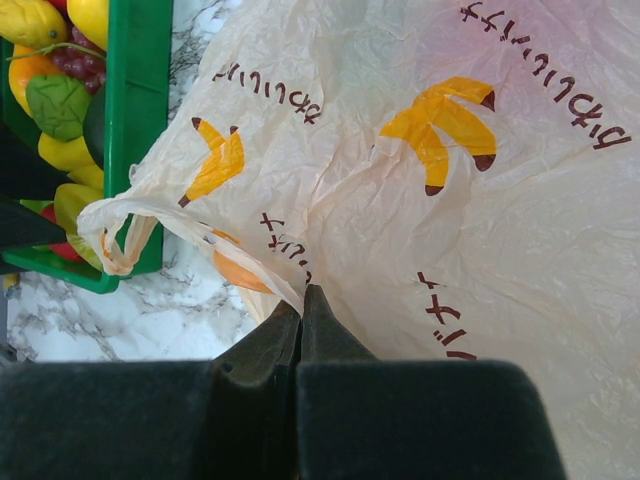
Q: What is the depth value of the spot at pixel <0, 330>?
[A] 143.0 cm [B] 66.6 cm
A: B
Q: How far from the camera would you say the spot at pixel <383, 73> is?
[A] 19.2 cm [B] 33.6 cm
A: A
Q: What's the range from the camera to the spot at pixel <109, 143>?
[A] 70.3 cm [B] 152.9 cm [C] 332.8 cm [D] 32.3 cm
A: D
Q: I need to know if the spot at pixel <497, 221> is closer than 44 cm to the camera.
[A] Yes [B] No
A: A
Q: Along the camera's optical axis, how much farther is the spot at pixel <133, 334> than the spot at pixel <39, 161>?
[A] 6.0 cm [B] 1.7 cm [C] 3.2 cm [D] 0.9 cm
A: A
